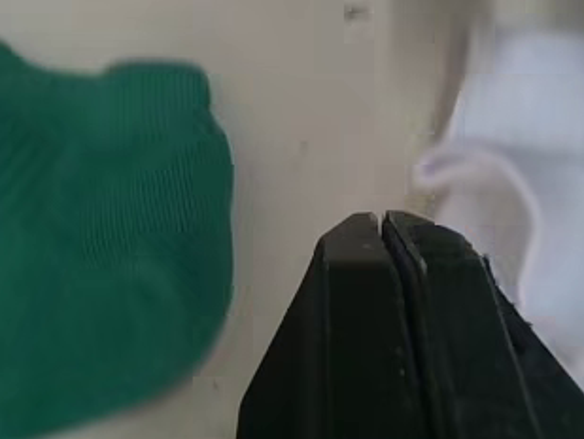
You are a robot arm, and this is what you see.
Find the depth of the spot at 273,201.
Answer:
The spot at 273,201 sits about 18 centimeters away.
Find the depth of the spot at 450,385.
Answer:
The spot at 450,385 sits about 6 centimeters away.
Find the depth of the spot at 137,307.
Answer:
The spot at 137,307 sits about 16 centimeters away.
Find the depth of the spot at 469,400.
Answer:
The spot at 469,400 sits about 6 centimeters away.
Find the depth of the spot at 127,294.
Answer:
The spot at 127,294 sits about 16 centimeters away.
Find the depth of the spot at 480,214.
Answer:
The spot at 480,214 sits about 16 centimeters away.
